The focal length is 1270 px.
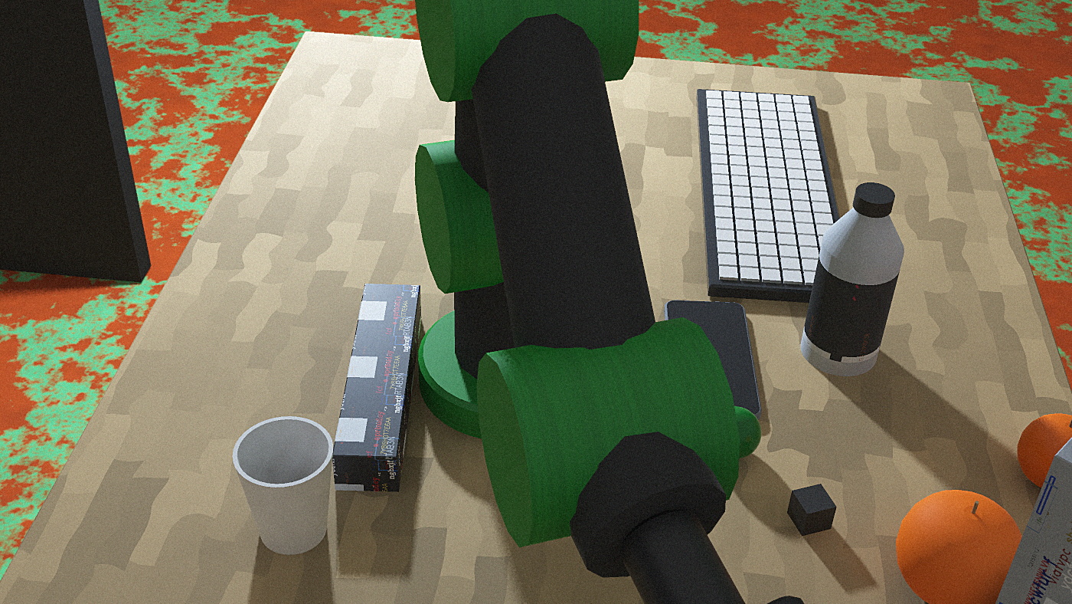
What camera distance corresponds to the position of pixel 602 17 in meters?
0.774

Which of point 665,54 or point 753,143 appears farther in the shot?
point 665,54

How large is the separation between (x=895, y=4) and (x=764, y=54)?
448 mm

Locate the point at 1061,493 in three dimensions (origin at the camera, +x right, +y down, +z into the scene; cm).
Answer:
(29.6, 10.8, 71.5)

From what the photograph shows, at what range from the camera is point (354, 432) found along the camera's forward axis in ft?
3.064

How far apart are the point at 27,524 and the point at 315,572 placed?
38.72 inches

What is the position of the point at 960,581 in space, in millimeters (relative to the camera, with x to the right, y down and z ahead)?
(275, 181, 822)

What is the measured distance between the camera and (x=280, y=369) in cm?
104.1

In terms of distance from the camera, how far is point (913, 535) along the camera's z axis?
2.771ft

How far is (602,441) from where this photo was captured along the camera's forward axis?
2.160 feet

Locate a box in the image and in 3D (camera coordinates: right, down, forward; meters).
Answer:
(378, 390), at (-0.120, 0.068, 0.970)

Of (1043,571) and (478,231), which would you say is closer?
(1043,571)

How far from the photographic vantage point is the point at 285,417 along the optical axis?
34.81 inches

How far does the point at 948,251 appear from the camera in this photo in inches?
47.18

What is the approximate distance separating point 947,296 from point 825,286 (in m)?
0.189

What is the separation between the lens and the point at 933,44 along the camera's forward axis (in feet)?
9.457

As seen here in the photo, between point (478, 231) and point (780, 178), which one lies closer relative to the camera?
point (478, 231)

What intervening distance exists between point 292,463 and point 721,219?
49.7cm

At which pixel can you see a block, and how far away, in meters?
(811,510), 0.905 meters
